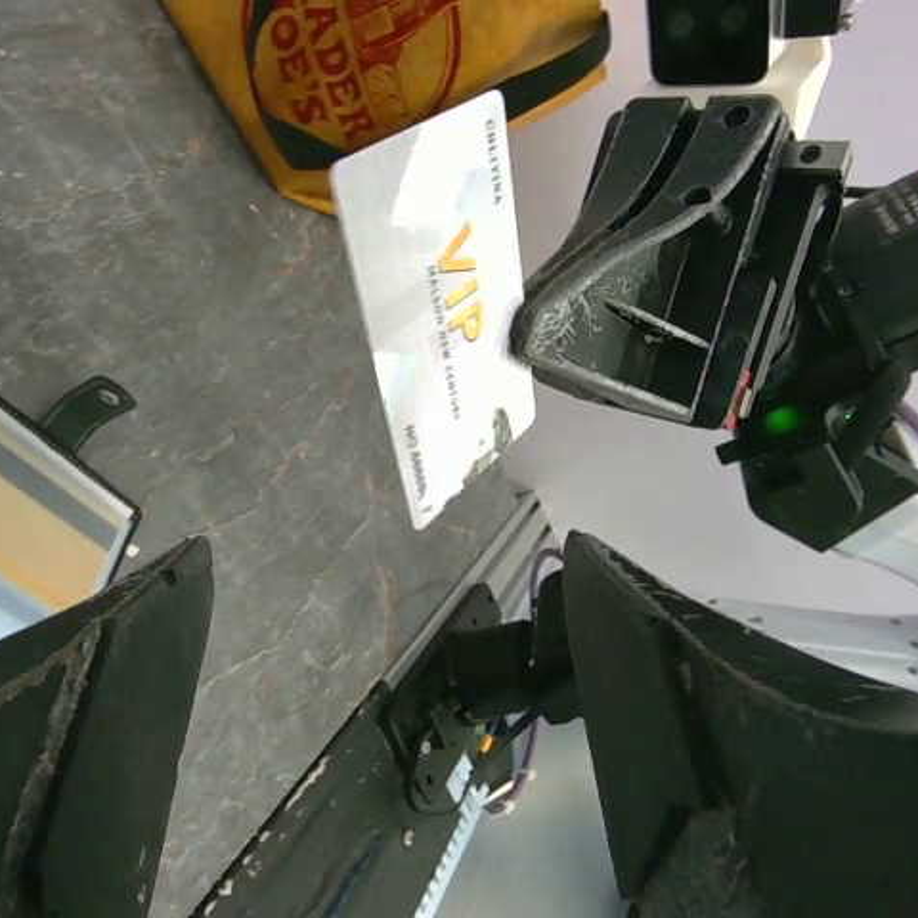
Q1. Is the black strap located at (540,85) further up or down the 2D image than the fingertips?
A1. Up.

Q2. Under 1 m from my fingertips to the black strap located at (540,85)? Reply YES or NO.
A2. YES.

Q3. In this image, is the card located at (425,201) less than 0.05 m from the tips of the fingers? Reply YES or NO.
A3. NO.

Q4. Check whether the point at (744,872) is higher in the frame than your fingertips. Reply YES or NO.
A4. NO.

